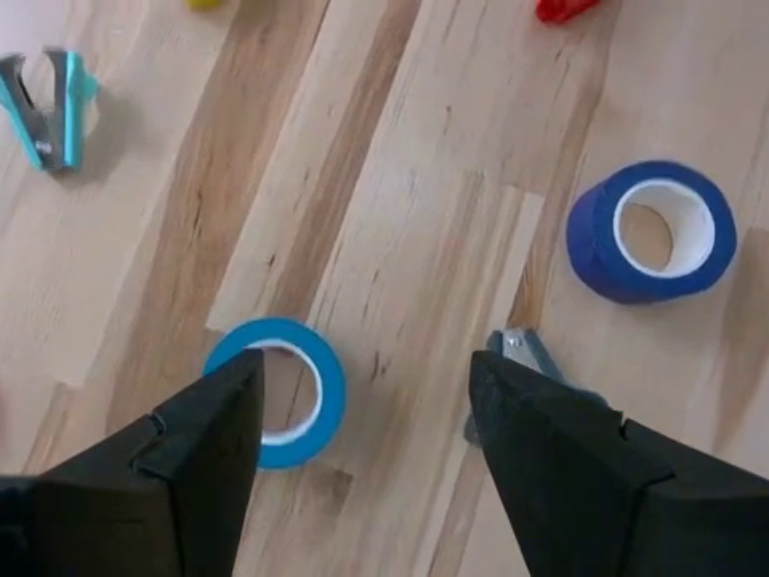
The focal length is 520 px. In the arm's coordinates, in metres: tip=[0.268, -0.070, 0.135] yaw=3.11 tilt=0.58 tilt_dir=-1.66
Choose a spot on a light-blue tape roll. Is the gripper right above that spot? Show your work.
Light-blue tape roll: at (276, 390)
Going straight down, the gripper lands at: (338, 399)
Offset right in the image ≈ -0.027 m
Offset up in the image ≈ 0.004 m
Image right, in the arm's axes = (cos(yaw), sin(yaw)) = (cos(3.11), sin(3.11)) = (-1.000, 0.032)
Image up, in the arm's axes = (-sin(yaw), cos(yaw)) = (-0.032, -1.000)
Move = offset right * image right + offset up * image up = -0.027 * (-1.000, 0.032) + 0.004 * (-0.032, -1.000) = (0.027, -0.005) m
New position = tip + move = (0.268, -0.070) + (0.027, -0.005) = (0.295, -0.075) m
Length of the move = sqrt(0.027^2 + (-0.005)^2) = 0.027 m
Lined up (within 0.02 m)? 0.027 >= 0.02, so no
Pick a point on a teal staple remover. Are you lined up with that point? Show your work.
Teal staple remover: at (53, 138)
Going straight down, the gripper lands at: (338, 399)
Offset right in the image ≈ -0.135 m
Offset up in the image ≈ 0.121 m
Image right, in the arm's axes = (cos(yaw), sin(yaw)) = (cos(3.11), sin(3.11)) = (-1.000, 0.032)
Image up, in the arm's axes = (-sin(yaw), cos(yaw)) = (-0.032, -1.000)
Move = offset right * image right + offset up * image up = -0.135 * (-1.000, 0.032) + 0.121 * (-0.032, -1.000) = (0.131, -0.125) m
New position = tip + move = (0.268, -0.070) + (0.131, -0.125) = (0.399, -0.195) m
Length of the move = sqrt(0.131^2 + (-0.125)^2) = 0.181 m
Lined up (within 0.02 m)? 0.181 >= 0.02, so no
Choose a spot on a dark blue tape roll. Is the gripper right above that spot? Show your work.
Dark blue tape roll: at (652, 229)
Going straight down, the gripper lands at: (338, 399)
Offset right in the image ≈ 0.152 m
Offset up in the image ≈ 0.079 m
Image right, in the arm's axes = (cos(yaw), sin(yaw)) = (cos(3.11), sin(3.11)) = (-1.000, 0.032)
Image up, in the arm's axes = (-sin(yaw), cos(yaw)) = (-0.032, -1.000)
Move = offset right * image right + offset up * image up = 0.152 * (-1.000, 0.032) + 0.079 * (-0.032, -1.000) = (-0.155, -0.074) m
New position = tip + move = (0.268, -0.070) + (-0.155, -0.074) = (0.113, -0.144) m
Length of the move = sqrt((-0.155)^2 + (-0.074)^2) = 0.172 m
Lined up (within 0.02 m)? 0.172 >= 0.02, so no
